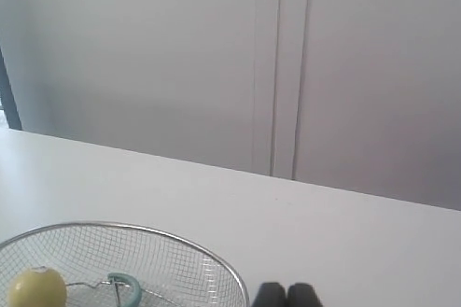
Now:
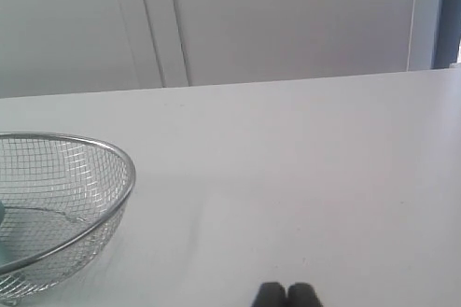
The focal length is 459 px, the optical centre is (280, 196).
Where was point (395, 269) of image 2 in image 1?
out of view
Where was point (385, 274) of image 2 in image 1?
out of view
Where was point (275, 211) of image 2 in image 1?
out of view
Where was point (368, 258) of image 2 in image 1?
out of view
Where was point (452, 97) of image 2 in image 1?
out of view
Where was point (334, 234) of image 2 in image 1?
out of view
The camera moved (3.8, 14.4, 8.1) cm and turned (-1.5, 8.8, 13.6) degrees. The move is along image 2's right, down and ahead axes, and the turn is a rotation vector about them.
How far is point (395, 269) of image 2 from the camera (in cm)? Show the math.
Same point in image 1: out of view, so can't triangulate
Depth by eye ≈ 36.4 cm
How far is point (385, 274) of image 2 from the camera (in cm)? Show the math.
Same point in image 1: out of view, so can't triangulate
Depth by eye ≈ 35.8 cm
